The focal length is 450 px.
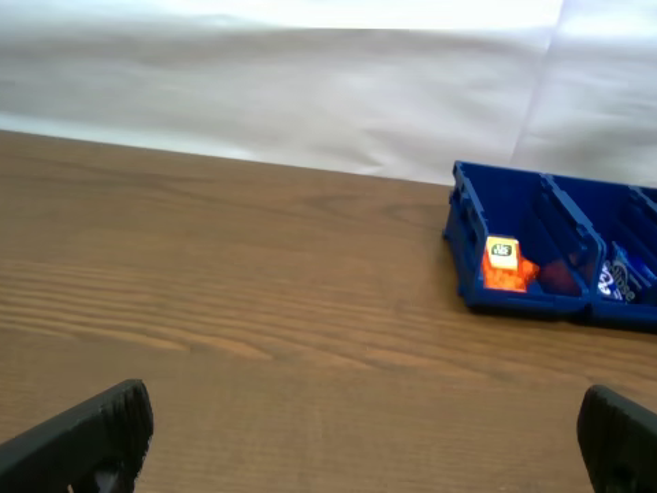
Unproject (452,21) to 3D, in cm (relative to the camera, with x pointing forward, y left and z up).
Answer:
(48.7, -13.9, 25.2)

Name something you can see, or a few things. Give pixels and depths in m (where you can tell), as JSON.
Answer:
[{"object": "white backdrop", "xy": [270, 82], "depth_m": 0.554}, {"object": "tray", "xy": [612, 260]}]

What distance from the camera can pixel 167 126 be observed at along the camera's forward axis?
0.599 meters

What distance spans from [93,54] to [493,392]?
58.3 centimetres

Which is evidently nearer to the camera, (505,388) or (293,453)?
(293,453)

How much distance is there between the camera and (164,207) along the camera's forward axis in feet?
1.629

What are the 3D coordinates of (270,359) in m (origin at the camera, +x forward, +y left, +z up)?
(0.326, 0.042, -0.082)

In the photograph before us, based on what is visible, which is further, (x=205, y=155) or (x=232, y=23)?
(x=205, y=155)

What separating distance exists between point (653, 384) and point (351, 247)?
289mm

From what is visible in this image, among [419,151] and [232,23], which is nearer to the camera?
[232,23]

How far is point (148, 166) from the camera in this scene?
575 millimetres

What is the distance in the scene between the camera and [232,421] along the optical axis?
0.281 m

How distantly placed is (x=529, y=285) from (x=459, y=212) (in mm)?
97

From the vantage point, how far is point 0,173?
522 millimetres

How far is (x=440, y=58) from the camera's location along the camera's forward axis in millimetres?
508

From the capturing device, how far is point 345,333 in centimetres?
35.5

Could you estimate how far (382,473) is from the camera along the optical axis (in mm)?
259

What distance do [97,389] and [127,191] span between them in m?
0.284
